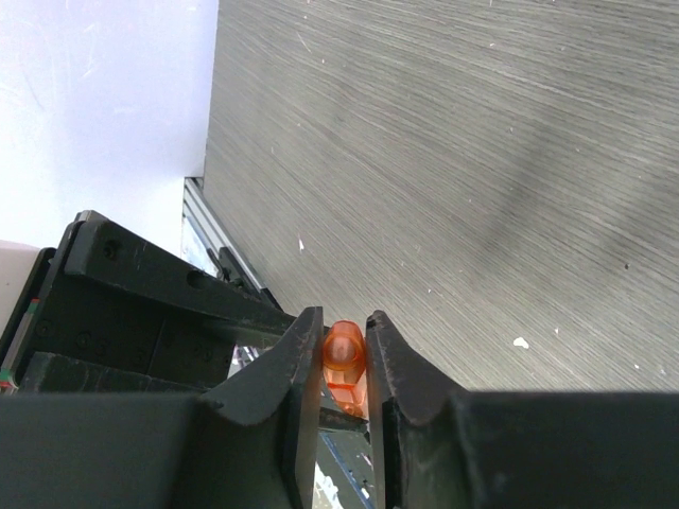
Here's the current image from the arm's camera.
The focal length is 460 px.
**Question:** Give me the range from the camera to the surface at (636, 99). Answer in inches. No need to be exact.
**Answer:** Roughly 8 inches.

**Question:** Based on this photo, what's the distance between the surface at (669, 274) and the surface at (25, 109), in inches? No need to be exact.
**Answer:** 31 inches

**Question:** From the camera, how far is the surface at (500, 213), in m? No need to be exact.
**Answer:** 0.29 meters from the camera.

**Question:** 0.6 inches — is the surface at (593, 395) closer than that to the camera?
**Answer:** no

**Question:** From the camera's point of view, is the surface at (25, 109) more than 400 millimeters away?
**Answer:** yes

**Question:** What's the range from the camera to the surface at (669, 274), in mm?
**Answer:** 210 millimeters from the camera.

